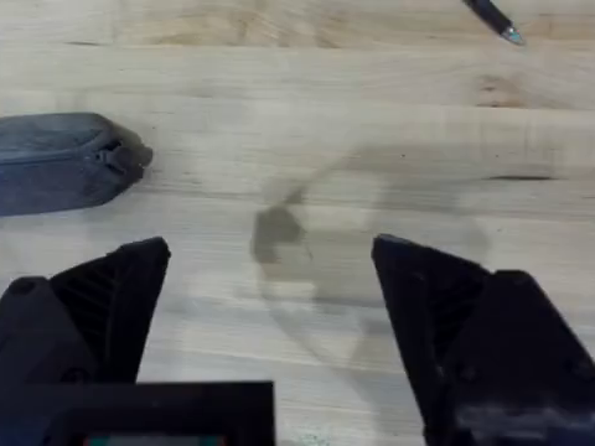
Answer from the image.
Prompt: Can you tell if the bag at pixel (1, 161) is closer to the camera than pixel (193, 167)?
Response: Yes.

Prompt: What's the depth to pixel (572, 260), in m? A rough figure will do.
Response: 0.40 meters.

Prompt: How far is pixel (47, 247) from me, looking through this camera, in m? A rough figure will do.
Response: 0.42 meters.

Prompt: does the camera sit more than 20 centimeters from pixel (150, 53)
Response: Yes.

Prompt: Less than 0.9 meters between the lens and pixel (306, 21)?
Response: Yes.

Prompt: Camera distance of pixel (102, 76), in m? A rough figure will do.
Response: 0.41 meters.

